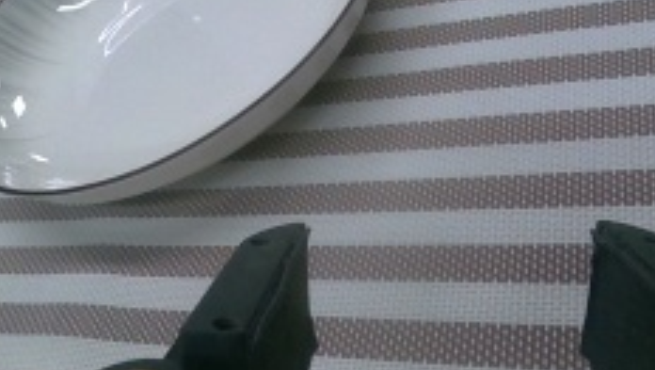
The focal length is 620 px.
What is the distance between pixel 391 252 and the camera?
176 millimetres

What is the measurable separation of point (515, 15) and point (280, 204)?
10.4 cm

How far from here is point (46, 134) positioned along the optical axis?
0.868 feet

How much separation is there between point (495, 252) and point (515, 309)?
0.058 feet

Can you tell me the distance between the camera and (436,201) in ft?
0.59

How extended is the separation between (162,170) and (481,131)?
9.7cm

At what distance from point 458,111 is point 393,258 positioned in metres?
0.06

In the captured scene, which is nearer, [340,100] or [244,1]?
[340,100]

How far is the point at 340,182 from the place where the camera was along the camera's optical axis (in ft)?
0.65

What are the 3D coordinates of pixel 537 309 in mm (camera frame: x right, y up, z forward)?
(53, -31, 149)

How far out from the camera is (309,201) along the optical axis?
7.84 inches

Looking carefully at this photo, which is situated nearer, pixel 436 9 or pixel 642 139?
pixel 642 139

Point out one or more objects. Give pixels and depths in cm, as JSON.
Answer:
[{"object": "striped mat", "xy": [585, 97], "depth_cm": 17.9}, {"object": "bowl", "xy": [170, 35], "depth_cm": 28.5}]

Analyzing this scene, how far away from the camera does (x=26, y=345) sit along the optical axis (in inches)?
8.38

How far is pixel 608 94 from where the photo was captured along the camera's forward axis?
0.18 m

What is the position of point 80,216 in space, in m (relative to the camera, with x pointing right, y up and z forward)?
(-0.092, -0.012, 0.241)

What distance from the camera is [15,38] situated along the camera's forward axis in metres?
0.29

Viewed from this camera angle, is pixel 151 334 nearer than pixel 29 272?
Yes
